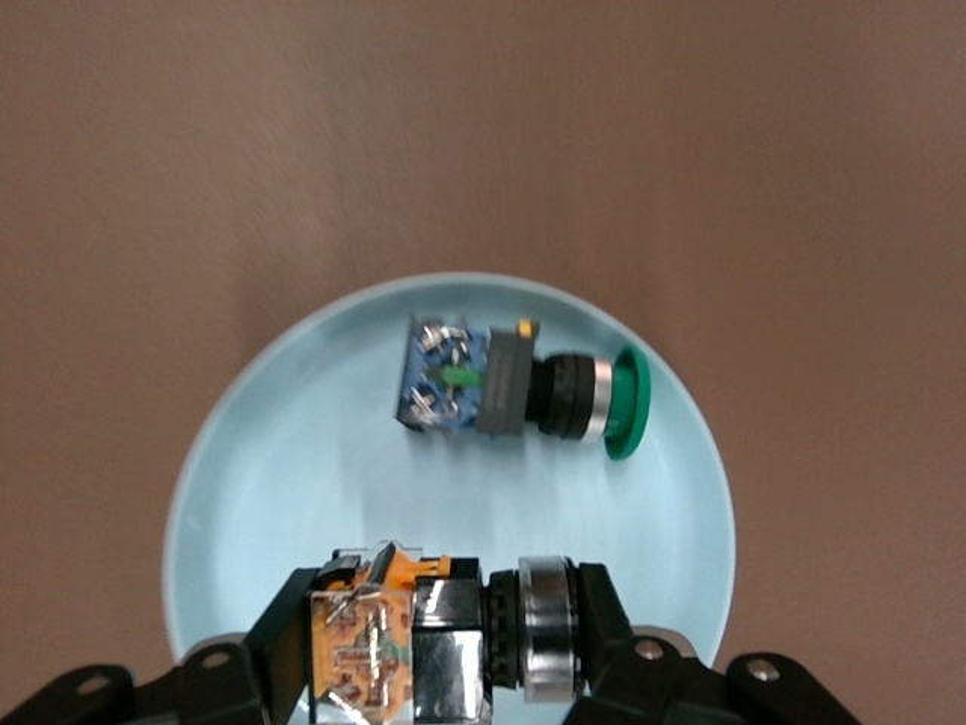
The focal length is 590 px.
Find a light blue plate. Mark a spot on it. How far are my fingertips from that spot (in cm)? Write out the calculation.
Where the fingertips would meet: pixel (451, 590), depth: about 16.4 cm
Light blue plate: pixel (304, 468), depth: about 19.8 cm
Ahead = object depth - fingertip depth = 19.8 - 16.4 = 3.4 cm
Right of the fingertips: about -5.2 cm
Down from the fingertips: about -2.8 cm
Straight-line distance = sqrt(ahead^2 + right^2 + down^2) = sqrt(3.4^2 + (-5.2)^2 + (-2.8)^2) = 6.8 cm
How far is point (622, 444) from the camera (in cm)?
19.1
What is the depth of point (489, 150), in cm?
21.4
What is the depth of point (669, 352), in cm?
22.1
